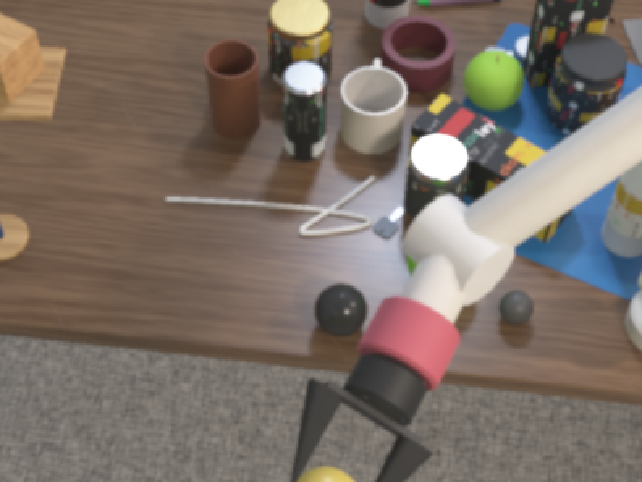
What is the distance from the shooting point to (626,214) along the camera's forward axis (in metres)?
1.330

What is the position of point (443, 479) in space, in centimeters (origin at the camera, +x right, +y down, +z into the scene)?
(20.7, 40.1, 194.7)

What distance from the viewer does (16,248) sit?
1.385 metres

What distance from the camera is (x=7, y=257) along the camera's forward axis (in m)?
1.381

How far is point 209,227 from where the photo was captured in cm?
141.4

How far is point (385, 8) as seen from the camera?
5.188 ft

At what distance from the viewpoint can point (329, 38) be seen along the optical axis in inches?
58.65

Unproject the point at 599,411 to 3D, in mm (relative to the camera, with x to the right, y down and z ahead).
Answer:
(488, 299, 2020)

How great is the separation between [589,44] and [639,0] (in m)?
0.263

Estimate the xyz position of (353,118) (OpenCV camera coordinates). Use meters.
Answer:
(0.040, -0.153, 1.440)

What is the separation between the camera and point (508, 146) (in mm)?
1395

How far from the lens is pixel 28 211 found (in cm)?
142.7

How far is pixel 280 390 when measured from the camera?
2.043 meters
